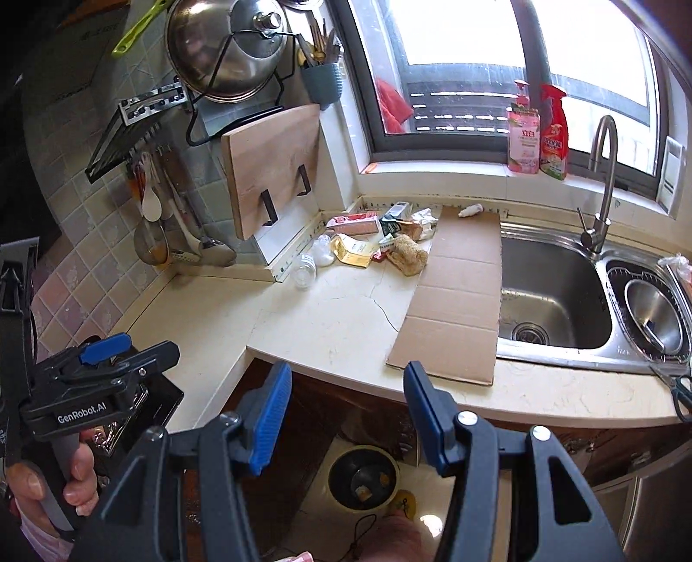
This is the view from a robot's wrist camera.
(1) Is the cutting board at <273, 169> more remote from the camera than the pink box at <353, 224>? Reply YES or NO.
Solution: NO
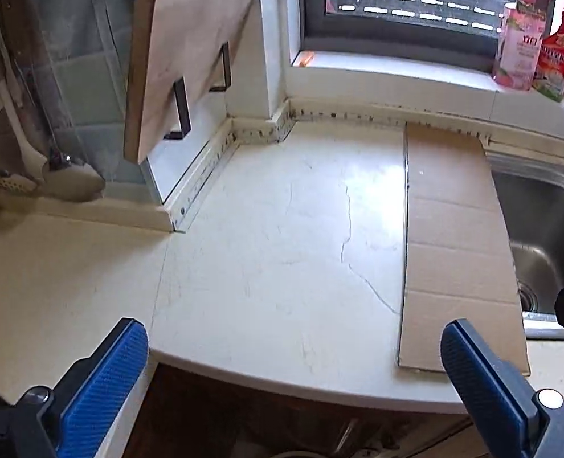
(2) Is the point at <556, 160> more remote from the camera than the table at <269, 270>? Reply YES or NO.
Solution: YES
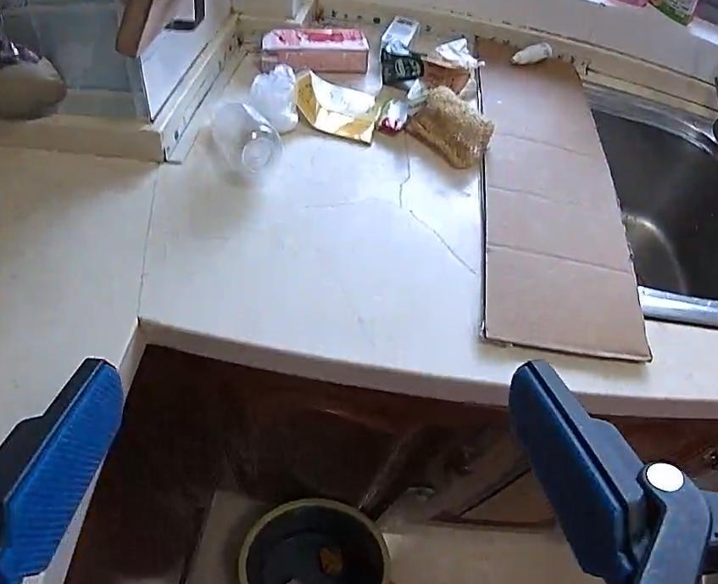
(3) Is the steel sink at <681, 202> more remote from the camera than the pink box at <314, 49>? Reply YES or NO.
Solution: YES
